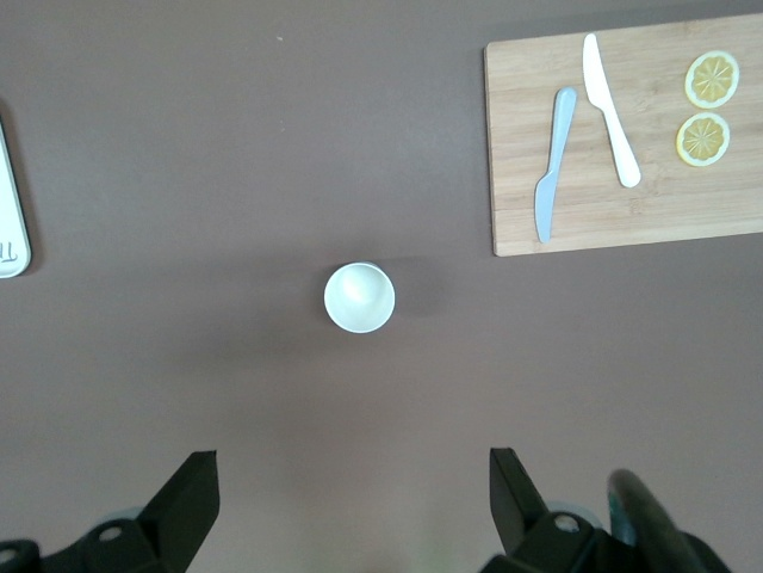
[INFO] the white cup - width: 0.078 metres
